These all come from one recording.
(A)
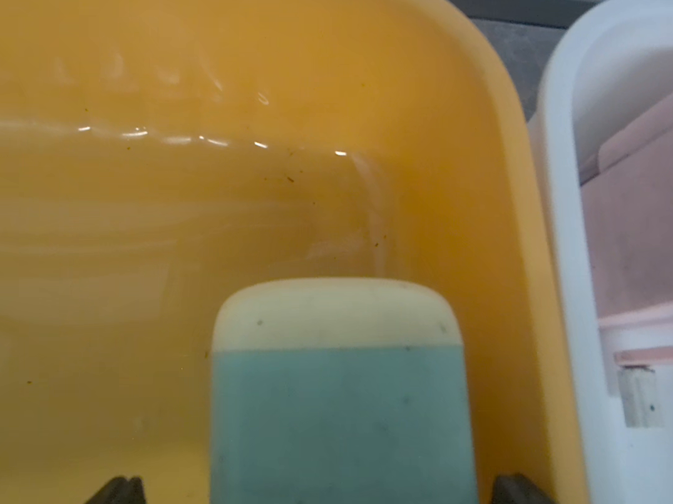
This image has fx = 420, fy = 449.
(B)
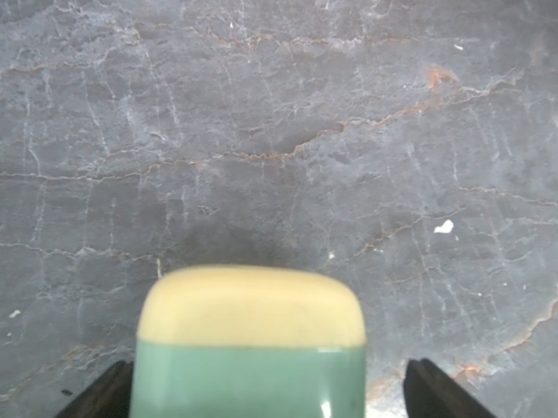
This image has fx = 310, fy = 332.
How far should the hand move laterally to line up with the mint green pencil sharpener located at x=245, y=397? 5 millimeters to the left
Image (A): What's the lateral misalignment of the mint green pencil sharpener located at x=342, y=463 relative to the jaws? 5 millimeters to the right
